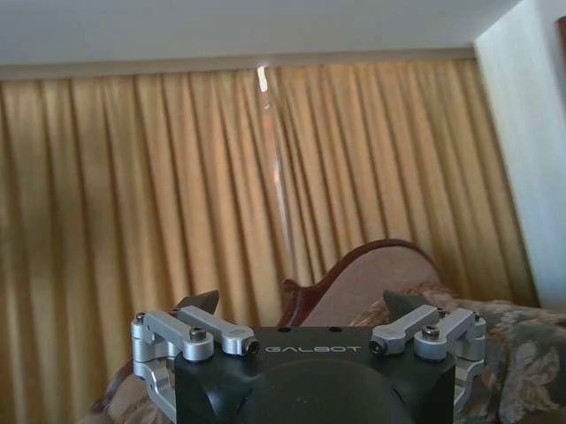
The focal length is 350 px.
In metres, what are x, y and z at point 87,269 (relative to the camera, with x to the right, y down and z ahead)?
(-1.126, 0.307, 1.990)

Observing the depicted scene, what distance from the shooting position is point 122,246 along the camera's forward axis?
204.5cm

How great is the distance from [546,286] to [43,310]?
2881mm

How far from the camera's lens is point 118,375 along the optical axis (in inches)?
57.52

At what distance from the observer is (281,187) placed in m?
2.27

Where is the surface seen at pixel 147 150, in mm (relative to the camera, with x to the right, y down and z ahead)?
(-843, -406, 2143)

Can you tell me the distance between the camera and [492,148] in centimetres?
261.9

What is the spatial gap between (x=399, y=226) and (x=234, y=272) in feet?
3.86

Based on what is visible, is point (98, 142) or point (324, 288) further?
point (98, 142)

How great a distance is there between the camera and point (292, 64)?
94.47 inches

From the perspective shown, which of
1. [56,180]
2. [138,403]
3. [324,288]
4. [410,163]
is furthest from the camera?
[410,163]

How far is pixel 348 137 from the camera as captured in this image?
2.47 meters

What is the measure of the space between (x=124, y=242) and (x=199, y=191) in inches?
20.96

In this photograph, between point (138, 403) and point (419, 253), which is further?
point (419, 253)

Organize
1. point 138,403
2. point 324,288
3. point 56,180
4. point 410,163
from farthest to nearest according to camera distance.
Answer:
point 410,163, point 56,180, point 324,288, point 138,403

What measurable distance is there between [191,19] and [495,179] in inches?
91.64

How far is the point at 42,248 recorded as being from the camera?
6.377 ft

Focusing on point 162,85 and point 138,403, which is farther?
point 162,85

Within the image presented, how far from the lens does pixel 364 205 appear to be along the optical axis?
2.42 metres

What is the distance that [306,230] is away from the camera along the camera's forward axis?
2.29 meters

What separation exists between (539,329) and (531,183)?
127.7cm

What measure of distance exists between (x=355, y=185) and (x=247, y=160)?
770 millimetres

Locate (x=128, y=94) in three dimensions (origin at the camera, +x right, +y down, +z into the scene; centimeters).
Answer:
(-96.6, -76.2, 215.5)
